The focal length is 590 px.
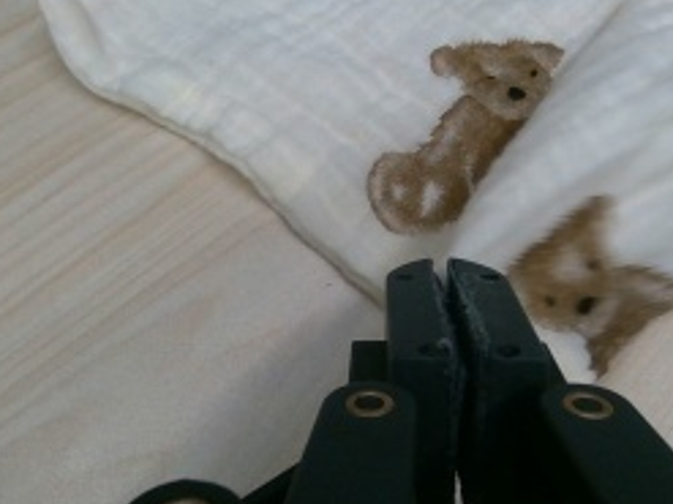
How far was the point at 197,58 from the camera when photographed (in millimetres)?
183

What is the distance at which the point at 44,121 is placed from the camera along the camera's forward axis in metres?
0.18

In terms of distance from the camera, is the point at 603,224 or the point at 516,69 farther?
the point at 516,69

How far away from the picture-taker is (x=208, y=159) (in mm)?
167

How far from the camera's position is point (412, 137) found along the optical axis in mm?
167

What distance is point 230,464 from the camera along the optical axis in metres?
0.13

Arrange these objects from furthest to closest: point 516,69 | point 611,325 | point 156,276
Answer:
point 516,69 > point 156,276 > point 611,325

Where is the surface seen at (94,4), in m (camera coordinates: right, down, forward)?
(-0.075, -0.077, 0.194)

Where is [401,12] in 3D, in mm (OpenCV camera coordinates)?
(21, -76, 189)

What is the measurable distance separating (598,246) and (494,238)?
0.082 ft

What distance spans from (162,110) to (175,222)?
3.7 cm

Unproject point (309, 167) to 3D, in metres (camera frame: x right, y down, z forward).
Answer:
(-0.007, -0.023, 0.164)

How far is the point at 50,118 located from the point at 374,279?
105 millimetres

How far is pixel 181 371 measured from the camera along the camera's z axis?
141 millimetres

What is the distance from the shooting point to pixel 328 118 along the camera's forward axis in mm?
171

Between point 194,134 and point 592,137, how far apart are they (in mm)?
107

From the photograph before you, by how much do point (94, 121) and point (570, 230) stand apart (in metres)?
0.13

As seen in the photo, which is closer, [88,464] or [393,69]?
[88,464]

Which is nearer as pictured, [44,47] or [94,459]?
[94,459]

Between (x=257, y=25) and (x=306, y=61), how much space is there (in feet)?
0.07

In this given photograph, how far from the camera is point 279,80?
0.585 feet

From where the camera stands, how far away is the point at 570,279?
128 mm

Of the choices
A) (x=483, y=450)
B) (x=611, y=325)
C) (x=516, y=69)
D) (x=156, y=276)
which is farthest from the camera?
(x=516, y=69)
